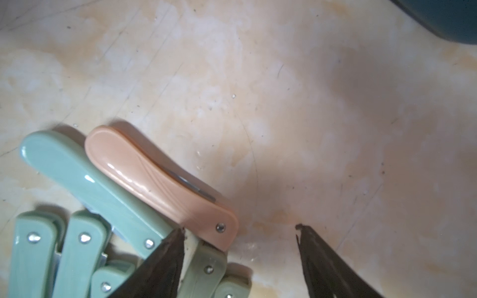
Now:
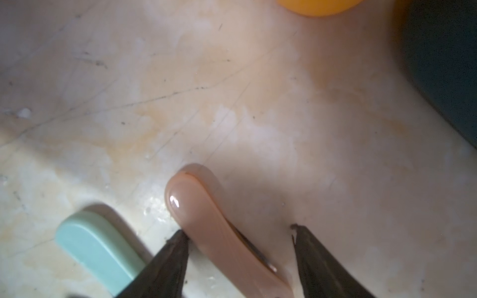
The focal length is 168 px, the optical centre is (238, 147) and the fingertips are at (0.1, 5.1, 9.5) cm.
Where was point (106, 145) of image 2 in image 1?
[55, 51]
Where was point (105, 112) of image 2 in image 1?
[50, 17]
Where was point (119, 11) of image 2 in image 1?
out of view
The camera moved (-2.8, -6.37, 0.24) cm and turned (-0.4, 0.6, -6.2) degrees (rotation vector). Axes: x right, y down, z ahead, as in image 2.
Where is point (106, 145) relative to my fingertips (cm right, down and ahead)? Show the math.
Match in image 1: (55, 51)
Lens distortion: small
Without the rotation = (55, 51) rotated by (0.4, -0.6, 6.2) degrees = (62, 29)
Shift in y = 29 - 145 = -116 px
Pixels from centre = 29 - 147 = -118 px
Depth = (focal length * move down - pixels from centre * move ahead) / shift = (168 * (-6.37) - (-118) * 0.24) / (-116) = (-1070.16 - (-28.32)) / (-116) = -1041.84 / (-116) = 9.0 cm
Right of the camera = (x - centre x) * depth / focal length = (106 - 238) * 9.0 / 168 = -7.1 cm
Down from the camera = (y - centre y) * depth / focal length = (145 - 147) * 9.0 / 168 = -0.1 cm
From the fingertips = (right, down, depth) - fingertips = (-7.1, -0.1, 9.0) - (0.1, 5.1, 9.5) = (-7.2, -5.2, -0.5) cm
Between the fingers? no
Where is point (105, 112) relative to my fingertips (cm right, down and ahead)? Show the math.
Match in image 1: (50, 17)
Lens distortion: small
Without the rotation = (50, 17) rotated by (0.4, -0.6, 6.2) degrees = (60, -6)
Shift in y = -6 - 112 = -118 px
Pixels from centre = -6 - 147 = -153 px
Depth = (focal length * move down - pixels from centre * move ahead) / shift = (168 * (-6.37) - (-153) * 0.24) / (-118) = (-1070.16 - (-36.72)) / (-118) = -1033.44 / (-118) = 8.8 cm
Right of the camera = (x - centre x) * depth / focal length = (105 - 238) * 8.8 / 168 = -7.0 cm
Down from the camera = (y - centre y) * depth / focal length = (112 - 147) * 8.8 / 168 = -1.8 cm
From the fingertips = (right, down, depth) - fingertips = (-7.0, -1.8, 8.8) - (0.1, 5.1, 9.5) = (-7.1, -6.9, -0.7) cm
Between the fingers? no
